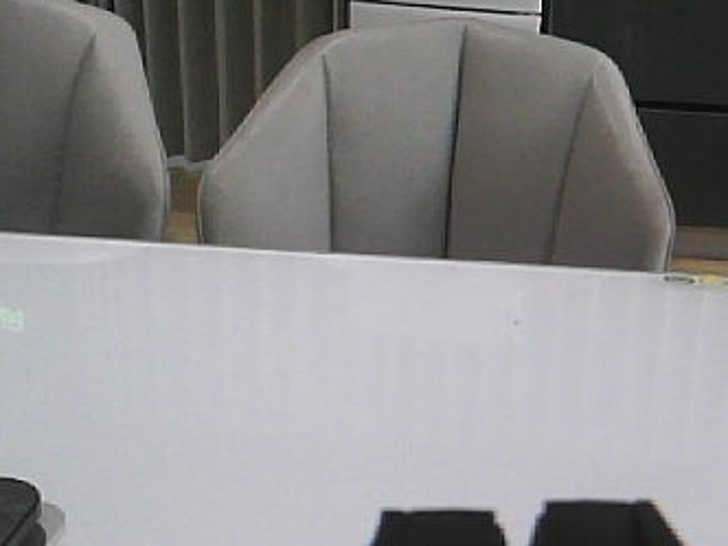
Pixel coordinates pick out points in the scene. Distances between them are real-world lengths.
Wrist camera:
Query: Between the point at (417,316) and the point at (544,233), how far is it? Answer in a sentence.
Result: My estimate is 387 mm.
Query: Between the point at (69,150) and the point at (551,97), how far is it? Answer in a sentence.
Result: My estimate is 497 mm.
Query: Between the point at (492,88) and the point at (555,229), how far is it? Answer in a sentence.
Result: My estimate is 167 mm.
